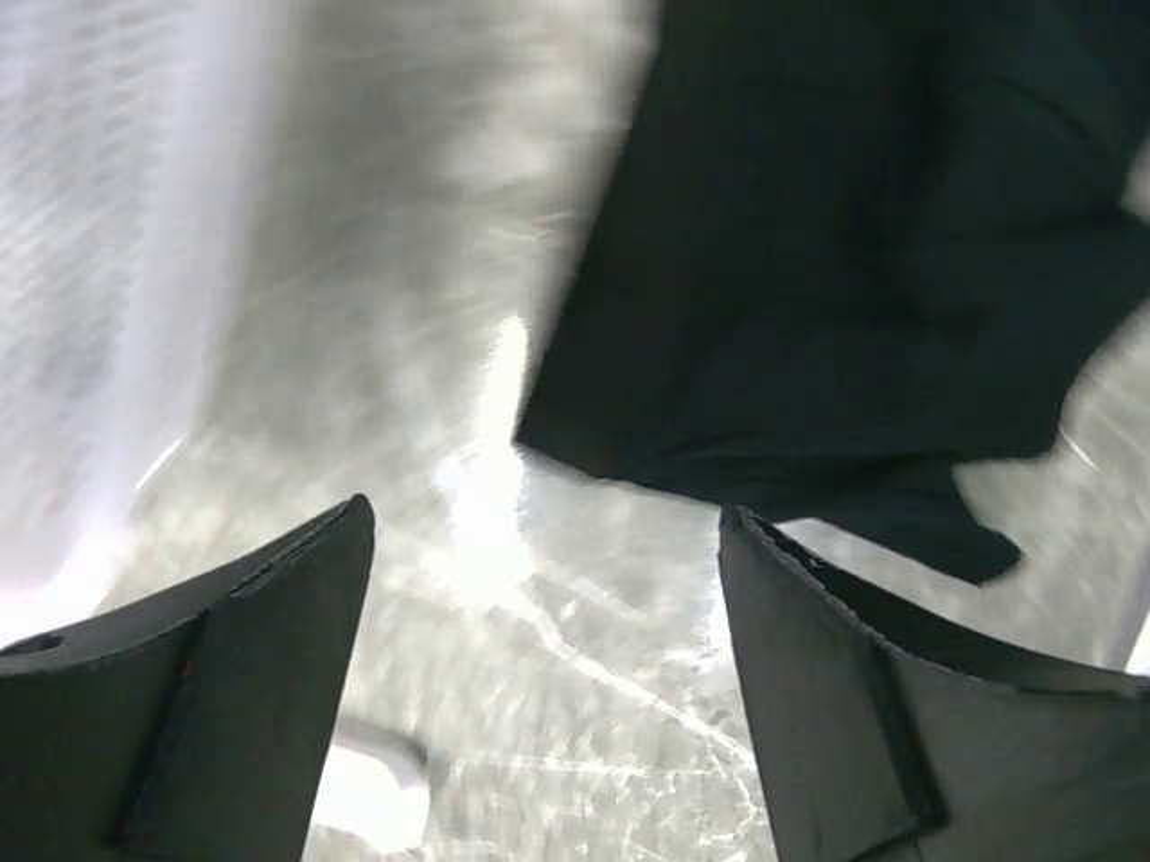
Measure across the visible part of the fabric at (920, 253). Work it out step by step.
True span ≈ 18.8 cm
Endpoints: (616, 169), (1130, 311)
Apparent span = sqrt((1130 - 616)^2 + (311 - 169)^2) = 533 px
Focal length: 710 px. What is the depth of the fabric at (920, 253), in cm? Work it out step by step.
Depth = focal length * true span / apparent span = 710 * 18.8 / 533 = 25.0 cm
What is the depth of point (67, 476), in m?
0.295
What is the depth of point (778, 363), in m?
0.262
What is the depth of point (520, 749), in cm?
30.7
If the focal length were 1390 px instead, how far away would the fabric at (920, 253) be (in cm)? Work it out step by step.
Depth = focal length * true span / apparent span = 1390 * 18.8 / 533 = 49.0 cm
